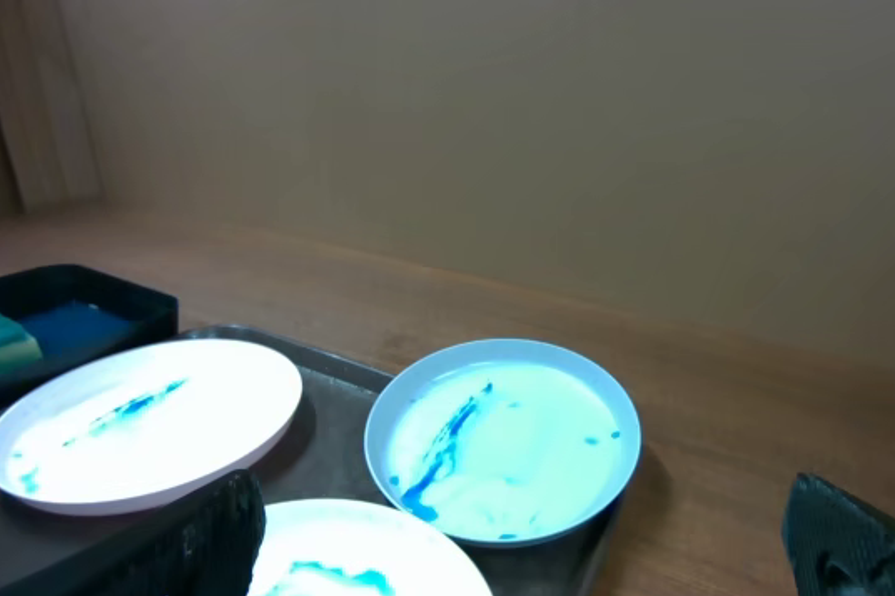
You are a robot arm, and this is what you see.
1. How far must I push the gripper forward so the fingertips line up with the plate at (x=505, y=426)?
Approximately 243 millimeters.
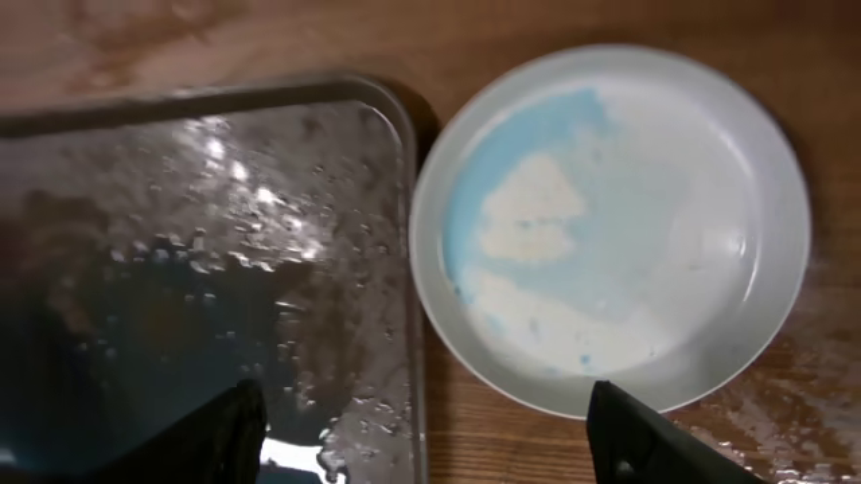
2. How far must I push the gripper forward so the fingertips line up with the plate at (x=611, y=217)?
Approximately 148 millimeters.
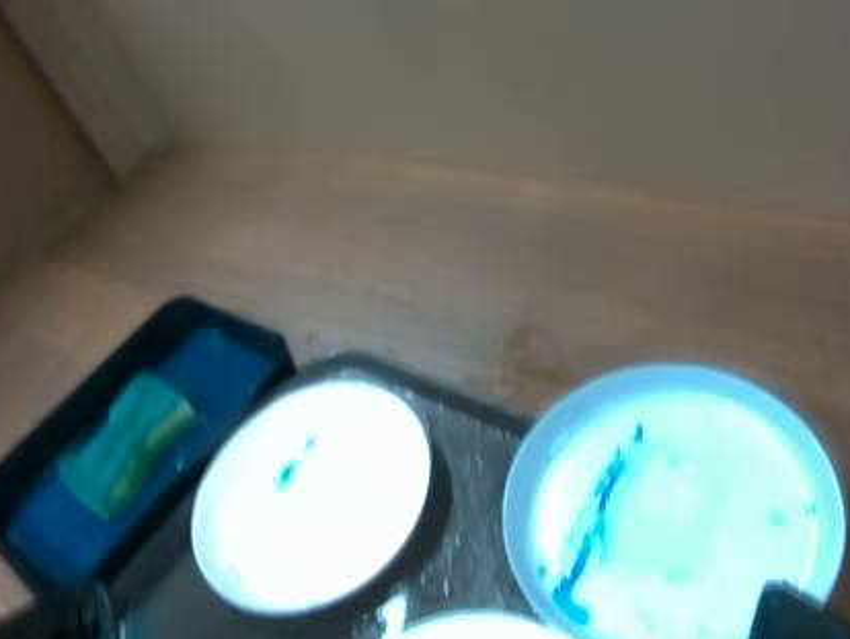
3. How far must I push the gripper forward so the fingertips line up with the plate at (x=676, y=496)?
Approximately 258 millimeters.
